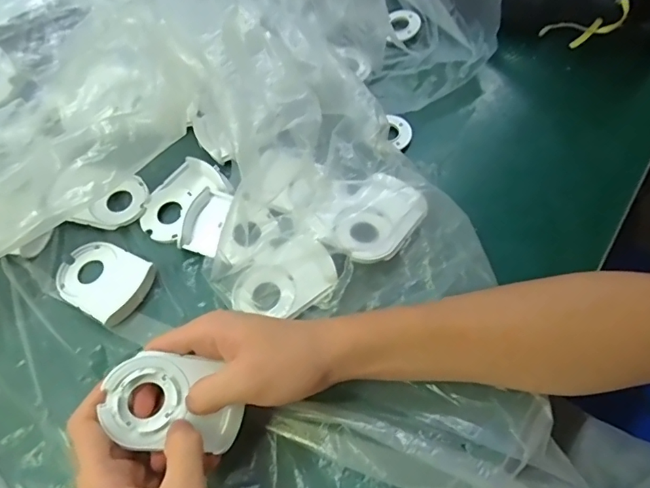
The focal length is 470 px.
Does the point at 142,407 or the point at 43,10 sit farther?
the point at 43,10

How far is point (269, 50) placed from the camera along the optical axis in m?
0.368

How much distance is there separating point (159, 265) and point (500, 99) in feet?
1.174

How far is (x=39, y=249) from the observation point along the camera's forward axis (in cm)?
41.4

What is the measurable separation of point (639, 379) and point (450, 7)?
15.09 inches

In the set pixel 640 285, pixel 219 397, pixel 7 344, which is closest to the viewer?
pixel 219 397

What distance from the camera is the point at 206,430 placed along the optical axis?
303mm

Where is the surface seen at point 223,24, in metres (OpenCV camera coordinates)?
(-0.075, -0.161, 0.349)

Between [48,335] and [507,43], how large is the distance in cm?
51.3

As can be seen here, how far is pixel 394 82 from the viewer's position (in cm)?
47.5

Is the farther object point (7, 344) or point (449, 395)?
point (7, 344)

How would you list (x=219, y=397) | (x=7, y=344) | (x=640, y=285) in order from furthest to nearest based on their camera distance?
(x=7, y=344), (x=640, y=285), (x=219, y=397)

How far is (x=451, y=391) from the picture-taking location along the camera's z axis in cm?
32.8

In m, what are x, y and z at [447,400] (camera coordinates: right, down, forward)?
(0.084, 0.107, 0.325)

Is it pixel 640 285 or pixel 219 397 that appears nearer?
pixel 219 397

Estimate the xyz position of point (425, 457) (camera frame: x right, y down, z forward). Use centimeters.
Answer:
(6.2, 13.1, 29.2)

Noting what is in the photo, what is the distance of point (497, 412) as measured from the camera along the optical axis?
312 mm

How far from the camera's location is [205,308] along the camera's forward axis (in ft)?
1.232

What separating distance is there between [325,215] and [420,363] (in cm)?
12.3

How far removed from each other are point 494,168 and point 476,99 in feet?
0.274

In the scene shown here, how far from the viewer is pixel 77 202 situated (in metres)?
0.367

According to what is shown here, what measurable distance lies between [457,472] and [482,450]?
0.071 feet

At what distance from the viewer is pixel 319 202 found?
0.352 metres
